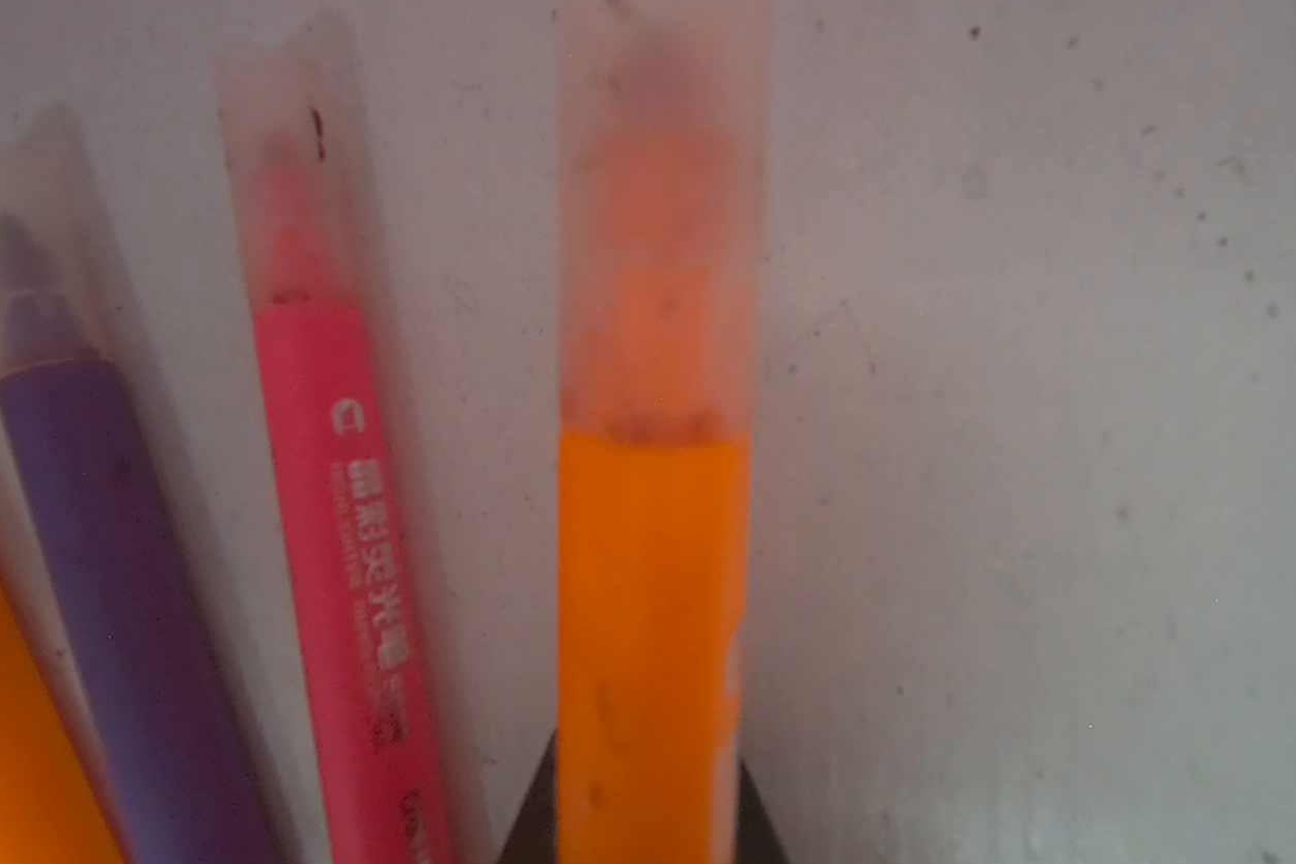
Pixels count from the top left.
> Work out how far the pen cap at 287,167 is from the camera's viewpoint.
approximately 10.1 centimetres
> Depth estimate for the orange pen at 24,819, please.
approximately 10.2 centimetres
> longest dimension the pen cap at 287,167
approximately 3.7 centimetres
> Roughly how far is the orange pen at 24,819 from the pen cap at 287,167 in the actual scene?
approximately 9.7 centimetres
